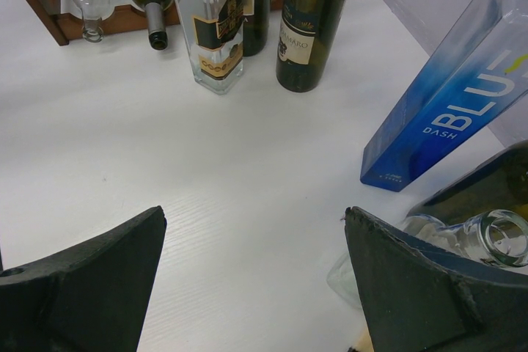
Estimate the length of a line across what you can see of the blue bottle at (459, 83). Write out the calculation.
True size ≈ 7.8 cm
Edges: (434, 50), (489, 122)
Size in pixels = sqrt((489 - 434)^2 + (122 - 50)^2) = 91 px
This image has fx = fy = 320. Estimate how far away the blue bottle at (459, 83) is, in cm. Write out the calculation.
Depth = focal length * true size / size in pixels = 320 * 7.8 / 91 = 27.4 cm
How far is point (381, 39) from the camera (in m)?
0.550
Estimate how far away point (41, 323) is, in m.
0.064
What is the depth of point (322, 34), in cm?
39.2
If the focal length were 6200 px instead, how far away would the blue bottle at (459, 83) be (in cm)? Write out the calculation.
Depth = focal length * true size / size in pixels = 6200 * 7.8 / 91 = 531.4 cm
